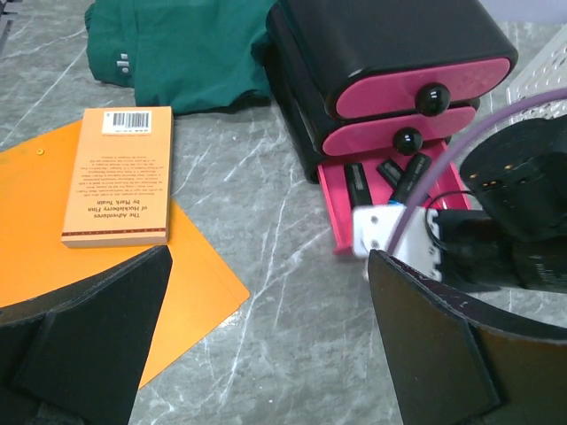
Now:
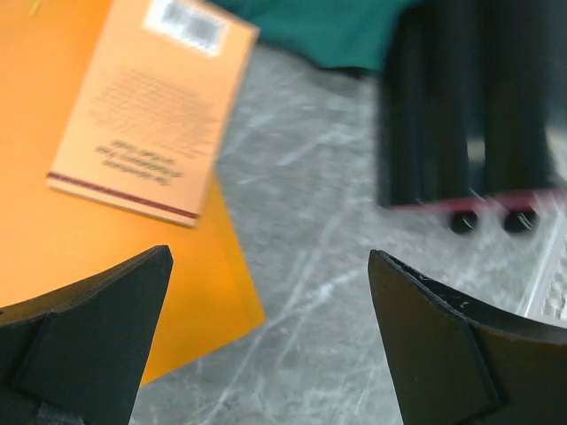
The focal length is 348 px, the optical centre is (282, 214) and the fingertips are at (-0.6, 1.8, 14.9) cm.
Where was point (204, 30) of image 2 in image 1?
[139, 120]
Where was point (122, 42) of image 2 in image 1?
[92, 146]
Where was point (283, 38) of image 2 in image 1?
[192, 103]
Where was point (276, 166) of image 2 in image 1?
[222, 183]
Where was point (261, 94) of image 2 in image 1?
[195, 143]
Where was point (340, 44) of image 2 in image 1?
[230, 87]
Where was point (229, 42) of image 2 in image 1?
[156, 120]
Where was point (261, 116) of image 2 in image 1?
[200, 156]
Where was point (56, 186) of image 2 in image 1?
[67, 240]
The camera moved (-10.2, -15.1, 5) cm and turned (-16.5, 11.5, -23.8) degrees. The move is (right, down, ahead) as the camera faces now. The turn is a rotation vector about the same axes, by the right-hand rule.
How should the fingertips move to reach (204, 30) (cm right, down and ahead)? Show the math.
Same point in image 1: (139, 120)
Lens distortion: small
Corrected for the turn = (139, 120) rotated by (16.5, -11.5, 23.8) degrees = (108, -101)
Shift in y = -101 - 30 = -131 px
Pixels from centre = -101 - 214 = -315 px
Depth = (focal length · move down - pixels from centre · move ahead) / shift = (348 · (-15.1) - (-315) · 5) / (-131) = (-5254.8 - (-1575)) / (-131) = -3679.8 / (-131) = 28.1 cm
Right of the camera ≈ -6.3 cm
Down from the camera ≈ -15.1 cm
Offset = (right, down, depth) - fingertips = (-6.3, -15.1, 28.1) - (-0.6, 1.8, 14.9) = (-5.7, -16.9, 13.2) cm
Between the fingers? no
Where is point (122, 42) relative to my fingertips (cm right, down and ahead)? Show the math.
Same point in image 1: (92, 146)
Lens distortion: small
Corrected for the turn = (92, 146) rotated by (16.5, -11.5, 23.8) degrees = (35, -101)
Shift in y = -101 - 42 = -143 px
Pixels from centre = -101 - 214 = -315 px
Depth = (focal length · move down - pixels from centre · move ahead) / shift = (348 · (-15.1) - (-315) · 5) / (-143) = (-5254.8 - (-1575)) / (-143) = -3679.8 / (-143) = 25.7 cm
Right of the camera ≈ -11.9 cm
Down from the camera ≈ -12.9 cm
Offset = (right, down, depth) - fingertips = (-11.9, -12.9, 25.7) - (-0.6, 1.8, 14.9) = (-11.3, -14.7, 10.8) cm
Between the fingers? no
